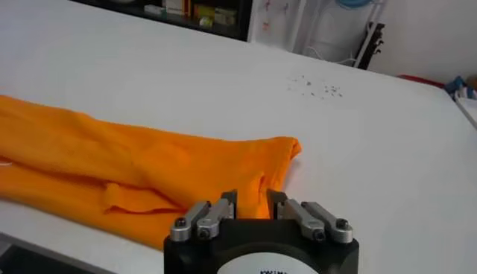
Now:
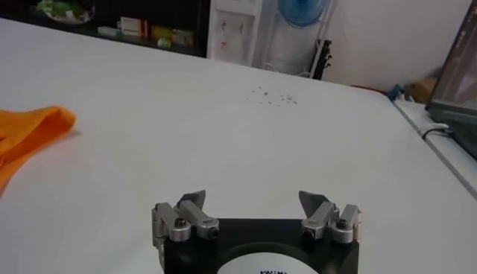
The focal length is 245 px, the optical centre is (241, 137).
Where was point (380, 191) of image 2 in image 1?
[429, 203]
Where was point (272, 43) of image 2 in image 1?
[317, 25]
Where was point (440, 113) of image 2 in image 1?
out of view
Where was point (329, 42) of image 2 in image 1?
[382, 26]
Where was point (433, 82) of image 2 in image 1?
out of view
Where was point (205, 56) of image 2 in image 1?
[245, 38]
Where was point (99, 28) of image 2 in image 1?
[145, 6]
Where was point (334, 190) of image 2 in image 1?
[375, 197]
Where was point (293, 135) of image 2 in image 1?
[334, 131]
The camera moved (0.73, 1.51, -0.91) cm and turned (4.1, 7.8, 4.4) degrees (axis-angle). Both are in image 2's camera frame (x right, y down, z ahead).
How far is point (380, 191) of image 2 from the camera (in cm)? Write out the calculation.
Match in image 1: (429, 203)
Lens distortion: small
With the camera's turn undone = (429, 203) rotated by (-4.1, -7.8, -4.4) degrees = (388, 203)
Shift in y = 203 - 191 = 12 px
Pixels from centre = 203 - 137 = 66 px
Depth = (focal length * move down - pixels from centre * move ahead) / shift = (245 * 1.51 - 66 * (-0.91)) / 12 = (369.95 - (-60.06)) / 12 = 430.01 / 12 = 35.8 cm
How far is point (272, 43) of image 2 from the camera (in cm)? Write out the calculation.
Match in image 1: (317, 25)
Lens distortion: small
With the camera's turn undone = (317, 25) rotated by (-4.1, -7.8, -4.4) degrees = (273, 45)
Shift in y = 45 - 43 = 2 px, too small to triangulate
Depth by eye ≈ 176.5 cm
